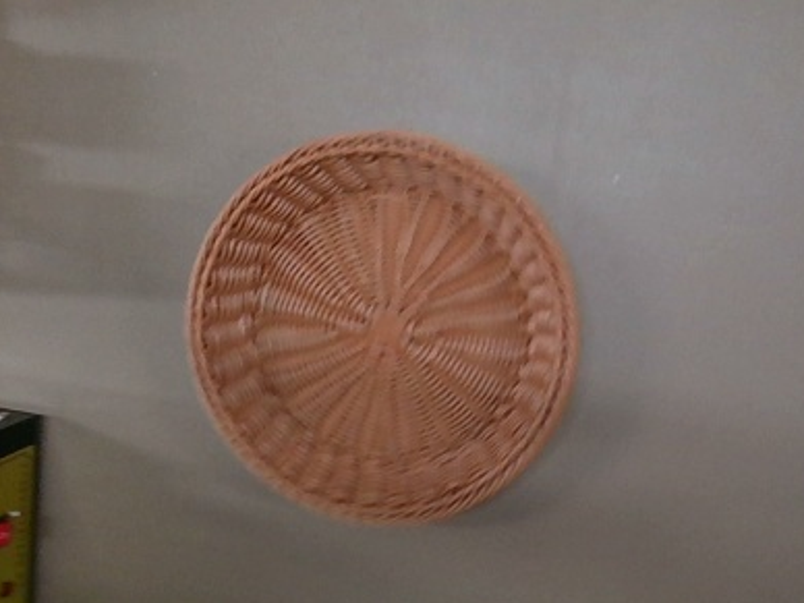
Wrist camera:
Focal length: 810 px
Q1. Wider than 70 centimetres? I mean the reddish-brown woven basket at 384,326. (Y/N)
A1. N

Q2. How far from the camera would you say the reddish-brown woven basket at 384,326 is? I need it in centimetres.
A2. About 63.4 centimetres

